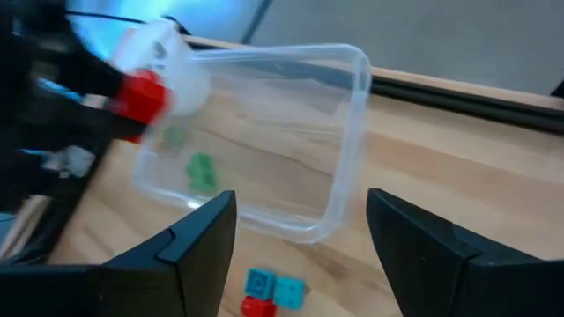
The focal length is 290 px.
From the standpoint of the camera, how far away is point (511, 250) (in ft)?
0.207

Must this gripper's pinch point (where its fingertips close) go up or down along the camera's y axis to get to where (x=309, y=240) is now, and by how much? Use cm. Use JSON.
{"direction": "down", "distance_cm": 9.2}

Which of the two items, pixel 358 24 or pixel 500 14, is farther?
pixel 358 24

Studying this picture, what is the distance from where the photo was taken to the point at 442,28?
1.273 m

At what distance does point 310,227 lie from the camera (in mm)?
385

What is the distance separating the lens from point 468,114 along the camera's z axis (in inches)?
13.68

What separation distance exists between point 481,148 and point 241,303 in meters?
0.347

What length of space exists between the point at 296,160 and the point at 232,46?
0.932 feet

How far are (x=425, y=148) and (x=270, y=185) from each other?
0.708 feet

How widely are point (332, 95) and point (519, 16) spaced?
4.110 ft

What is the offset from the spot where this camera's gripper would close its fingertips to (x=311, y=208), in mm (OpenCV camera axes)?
(32, 51, 284)

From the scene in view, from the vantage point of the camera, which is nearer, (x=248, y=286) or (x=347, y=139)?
(x=248, y=286)

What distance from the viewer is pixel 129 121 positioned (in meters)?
0.242

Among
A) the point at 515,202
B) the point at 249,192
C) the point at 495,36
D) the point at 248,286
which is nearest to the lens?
the point at 515,202

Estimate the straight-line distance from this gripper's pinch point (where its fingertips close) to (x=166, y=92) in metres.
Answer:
0.190

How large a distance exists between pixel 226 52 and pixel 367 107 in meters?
0.265

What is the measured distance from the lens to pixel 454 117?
0.353 metres

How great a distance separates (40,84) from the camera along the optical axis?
0.660ft

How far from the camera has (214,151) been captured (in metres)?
0.497

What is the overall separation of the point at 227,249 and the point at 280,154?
0.349 metres

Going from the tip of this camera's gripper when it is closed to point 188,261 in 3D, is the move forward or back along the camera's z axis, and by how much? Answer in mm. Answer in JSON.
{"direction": "back", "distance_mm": 46}

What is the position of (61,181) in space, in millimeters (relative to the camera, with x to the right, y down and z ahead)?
(-441, 49, 573)

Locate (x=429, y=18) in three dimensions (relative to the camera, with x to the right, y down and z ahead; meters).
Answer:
(0.690, -0.645, 1.315)

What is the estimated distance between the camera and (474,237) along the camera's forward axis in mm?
68

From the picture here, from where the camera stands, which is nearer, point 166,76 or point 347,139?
point 347,139

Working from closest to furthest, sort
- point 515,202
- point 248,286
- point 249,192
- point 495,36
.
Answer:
1. point 515,202
2. point 248,286
3. point 249,192
4. point 495,36

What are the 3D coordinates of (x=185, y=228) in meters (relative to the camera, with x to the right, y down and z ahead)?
(-0.024, 0.018, 0.074)
